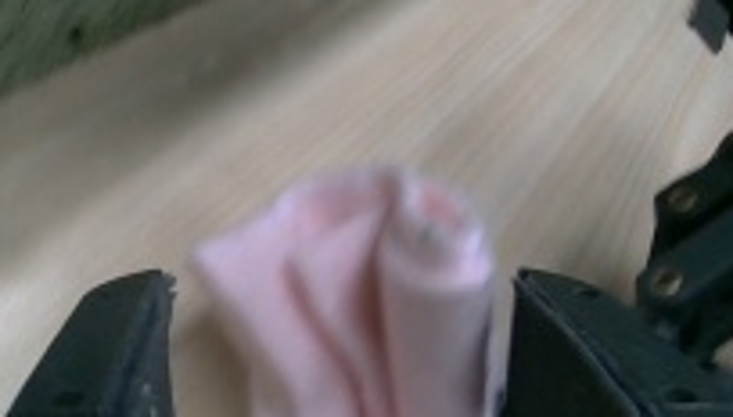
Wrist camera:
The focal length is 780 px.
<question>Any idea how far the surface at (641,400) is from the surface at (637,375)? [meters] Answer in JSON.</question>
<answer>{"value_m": 0.005}</answer>
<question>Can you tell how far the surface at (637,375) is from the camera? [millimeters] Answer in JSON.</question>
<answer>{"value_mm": 77}</answer>
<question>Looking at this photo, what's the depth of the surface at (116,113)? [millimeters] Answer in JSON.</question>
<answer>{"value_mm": 148}</answer>
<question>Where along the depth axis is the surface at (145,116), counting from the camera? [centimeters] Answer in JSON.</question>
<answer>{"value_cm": 15.3}</answer>
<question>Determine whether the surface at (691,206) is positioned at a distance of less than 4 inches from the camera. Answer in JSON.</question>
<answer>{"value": false}</answer>
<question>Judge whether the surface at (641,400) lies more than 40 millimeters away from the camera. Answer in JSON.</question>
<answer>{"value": true}</answer>
